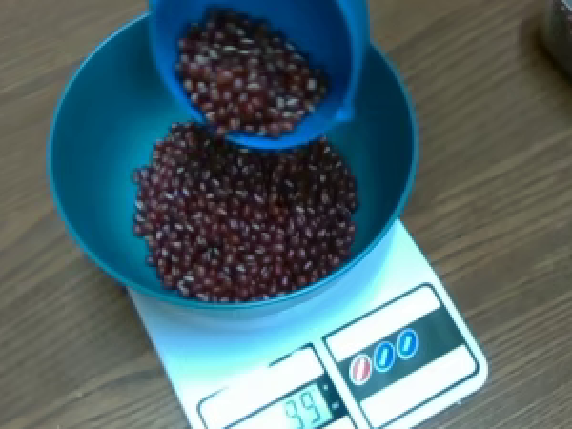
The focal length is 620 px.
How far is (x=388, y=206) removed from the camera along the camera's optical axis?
0.974 ft

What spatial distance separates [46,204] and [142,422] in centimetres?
15.1

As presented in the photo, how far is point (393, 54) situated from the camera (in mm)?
439

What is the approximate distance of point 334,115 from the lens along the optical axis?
0.868 ft

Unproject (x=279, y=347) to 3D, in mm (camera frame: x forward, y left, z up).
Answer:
(324, 3, -71)

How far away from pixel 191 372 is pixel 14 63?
263 mm

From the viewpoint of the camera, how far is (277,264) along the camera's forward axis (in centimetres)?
31.1

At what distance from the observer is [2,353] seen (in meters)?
0.349

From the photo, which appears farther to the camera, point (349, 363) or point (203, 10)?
point (349, 363)

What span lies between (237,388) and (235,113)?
0.457ft

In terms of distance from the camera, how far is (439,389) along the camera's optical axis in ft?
1.043

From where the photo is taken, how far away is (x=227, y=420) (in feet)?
1.018

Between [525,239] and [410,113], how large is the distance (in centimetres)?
13.6

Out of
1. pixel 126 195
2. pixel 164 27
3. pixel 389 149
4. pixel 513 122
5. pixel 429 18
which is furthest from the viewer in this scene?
pixel 429 18

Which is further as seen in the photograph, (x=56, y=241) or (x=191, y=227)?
(x=56, y=241)

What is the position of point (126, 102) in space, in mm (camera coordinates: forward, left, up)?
(337, 84, 59)

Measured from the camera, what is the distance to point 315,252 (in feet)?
1.036

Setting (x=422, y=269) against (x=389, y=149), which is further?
(x=422, y=269)

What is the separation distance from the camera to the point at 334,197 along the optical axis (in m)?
0.331

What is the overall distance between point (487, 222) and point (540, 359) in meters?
0.089

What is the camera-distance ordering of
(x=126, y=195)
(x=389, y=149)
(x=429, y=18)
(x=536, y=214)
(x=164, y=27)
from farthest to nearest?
(x=429, y=18) > (x=536, y=214) > (x=126, y=195) > (x=389, y=149) > (x=164, y=27)

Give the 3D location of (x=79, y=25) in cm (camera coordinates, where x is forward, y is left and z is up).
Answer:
(45.8, 14.7, 13.4)

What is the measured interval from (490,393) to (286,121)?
187mm
